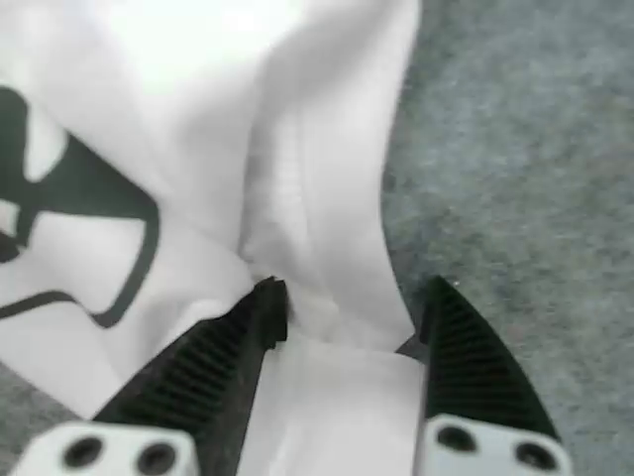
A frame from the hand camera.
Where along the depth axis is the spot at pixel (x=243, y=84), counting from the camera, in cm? about 9.3 cm
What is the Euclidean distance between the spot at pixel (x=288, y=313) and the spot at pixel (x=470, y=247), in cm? about 5.3 cm
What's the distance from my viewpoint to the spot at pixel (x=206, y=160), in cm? about 10.3 cm
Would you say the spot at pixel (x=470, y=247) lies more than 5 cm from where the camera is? yes
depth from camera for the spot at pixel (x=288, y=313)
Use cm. about 13.0 cm
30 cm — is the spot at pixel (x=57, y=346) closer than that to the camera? yes
